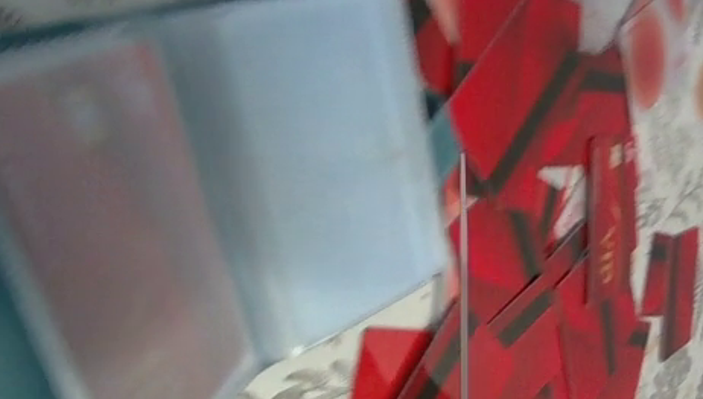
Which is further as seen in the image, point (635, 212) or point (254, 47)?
point (635, 212)

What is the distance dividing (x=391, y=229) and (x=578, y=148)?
14.2 cm

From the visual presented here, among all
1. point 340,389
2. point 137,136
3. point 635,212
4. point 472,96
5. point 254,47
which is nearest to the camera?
point 137,136

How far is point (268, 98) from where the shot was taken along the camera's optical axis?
0.175m

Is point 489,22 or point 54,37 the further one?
point 489,22

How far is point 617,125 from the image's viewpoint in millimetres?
329

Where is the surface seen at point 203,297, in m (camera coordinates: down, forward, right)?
(0.024, 0.165, -0.035)

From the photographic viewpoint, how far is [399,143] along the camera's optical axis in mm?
203

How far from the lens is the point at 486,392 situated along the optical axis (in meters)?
0.271

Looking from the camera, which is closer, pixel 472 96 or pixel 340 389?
pixel 340 389

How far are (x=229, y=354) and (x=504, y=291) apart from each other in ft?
0.454

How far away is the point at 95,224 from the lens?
137 millimetres

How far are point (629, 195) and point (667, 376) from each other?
0.161 metres

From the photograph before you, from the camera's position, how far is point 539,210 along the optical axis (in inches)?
11.32

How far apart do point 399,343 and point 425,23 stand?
11.4 cm

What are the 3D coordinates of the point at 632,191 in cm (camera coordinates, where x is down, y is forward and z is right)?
(-0.5, 34.7, 15.5)

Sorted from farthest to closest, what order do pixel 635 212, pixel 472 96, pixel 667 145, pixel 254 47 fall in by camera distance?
pixel 667 145 → pixel 635 212 → pixel 472 96 → pixel 254 47

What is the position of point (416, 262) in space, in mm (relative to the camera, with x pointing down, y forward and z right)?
(21, 213, 21)

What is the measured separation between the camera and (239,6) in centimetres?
16.9

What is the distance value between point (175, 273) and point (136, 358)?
21 mm

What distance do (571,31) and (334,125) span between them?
0.152 m

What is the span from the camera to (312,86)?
0.182 metres

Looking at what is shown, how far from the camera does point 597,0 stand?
1.000ft
